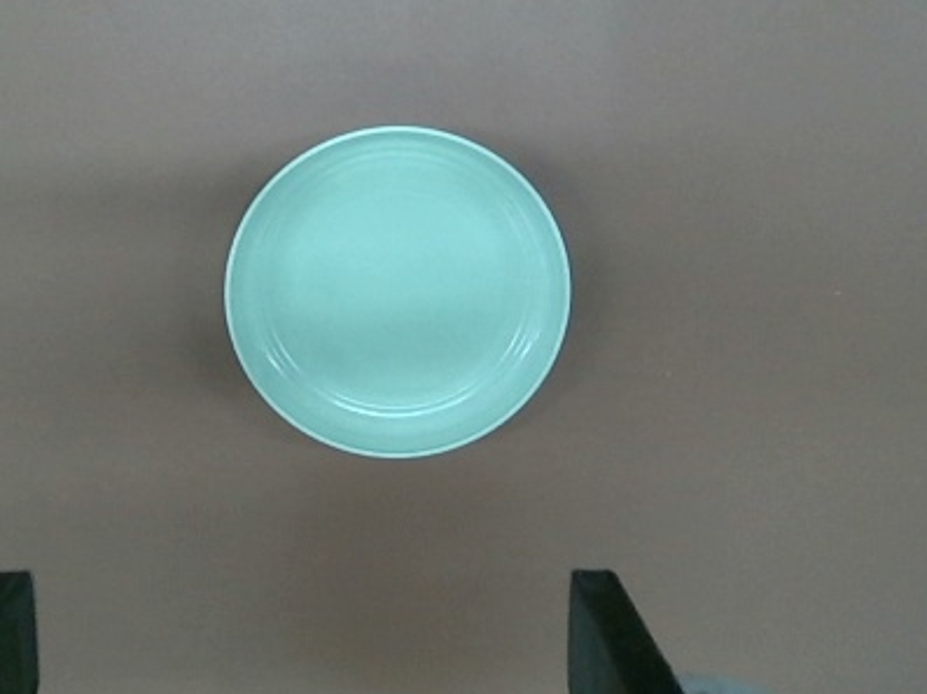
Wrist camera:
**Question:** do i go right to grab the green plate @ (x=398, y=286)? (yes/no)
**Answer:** yes

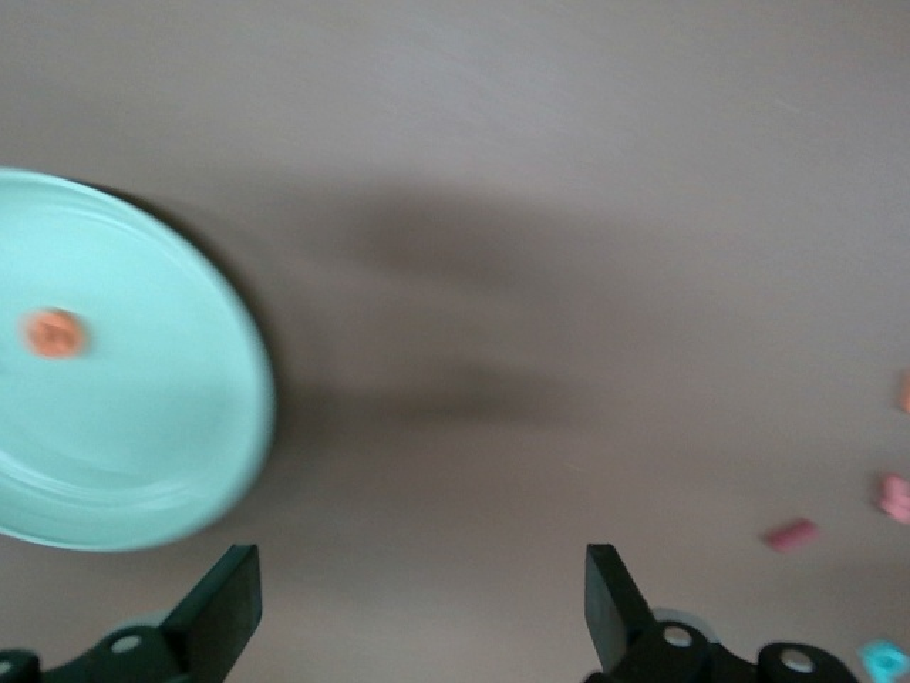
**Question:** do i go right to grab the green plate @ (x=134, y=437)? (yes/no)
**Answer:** no

